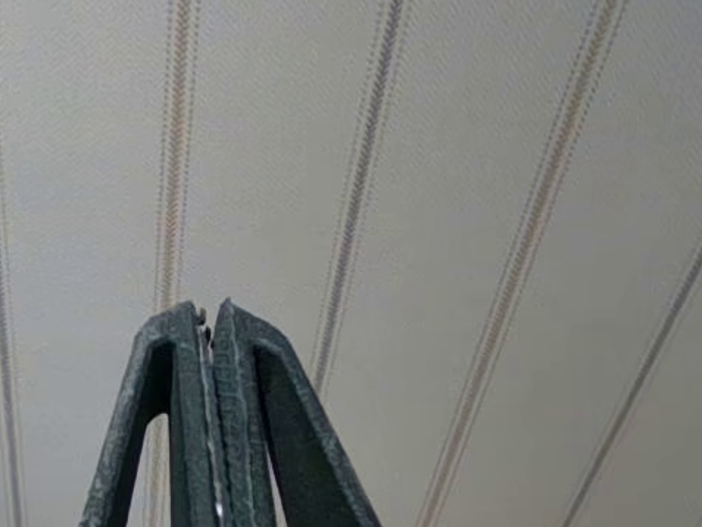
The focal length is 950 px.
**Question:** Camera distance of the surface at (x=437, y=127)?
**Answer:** About 57.8 centimeters

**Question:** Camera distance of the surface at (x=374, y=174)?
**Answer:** About 59.1 centimeters

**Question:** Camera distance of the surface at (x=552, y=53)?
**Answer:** About 56.1 centimeters

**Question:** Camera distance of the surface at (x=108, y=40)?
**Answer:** About 52.8 centimeters

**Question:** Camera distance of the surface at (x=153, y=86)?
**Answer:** About 54.5 centimeters

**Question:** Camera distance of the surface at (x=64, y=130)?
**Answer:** About 55.4 centimeters

